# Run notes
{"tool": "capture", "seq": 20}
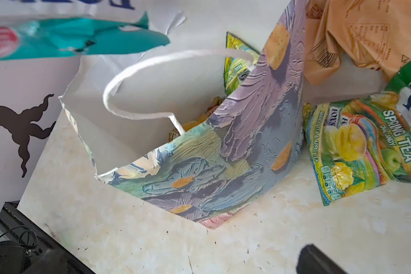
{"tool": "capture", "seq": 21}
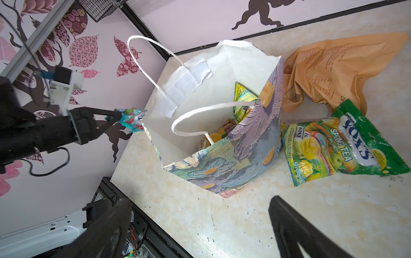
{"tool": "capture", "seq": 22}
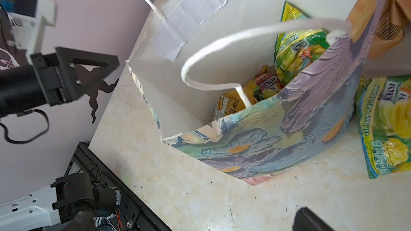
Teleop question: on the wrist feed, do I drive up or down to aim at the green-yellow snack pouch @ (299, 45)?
up
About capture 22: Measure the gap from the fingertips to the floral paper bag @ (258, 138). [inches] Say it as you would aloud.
four inches
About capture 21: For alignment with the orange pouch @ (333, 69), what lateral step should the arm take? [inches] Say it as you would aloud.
right by eleven inches
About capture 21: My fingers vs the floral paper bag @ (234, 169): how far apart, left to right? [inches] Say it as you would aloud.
right by two inches
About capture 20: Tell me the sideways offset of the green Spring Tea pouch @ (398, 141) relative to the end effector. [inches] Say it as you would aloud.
right by nine inches
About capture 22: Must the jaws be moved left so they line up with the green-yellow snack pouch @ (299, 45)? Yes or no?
no
